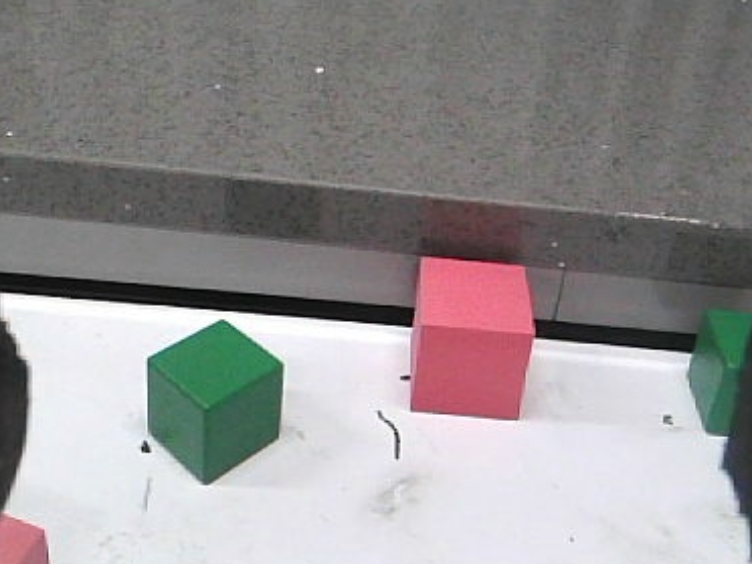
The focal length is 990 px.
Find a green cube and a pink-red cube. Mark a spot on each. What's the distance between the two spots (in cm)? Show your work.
Green cube: at (213, 381), depth ≈ 46.9 cm
Pink-red cube: at (474, 318), depth ≈ 51.0 cm
Gap across the image ≈ 12.8 cm
Depth gap = 51.0 - 46.9 = 4.1 cm
Straight-line distance = √(gap across the image² + depth gap²) = √(12.8² + 4.1²) = 13.4 cm
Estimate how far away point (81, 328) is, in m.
0.565
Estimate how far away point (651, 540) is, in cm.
47.2
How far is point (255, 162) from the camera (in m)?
0.561
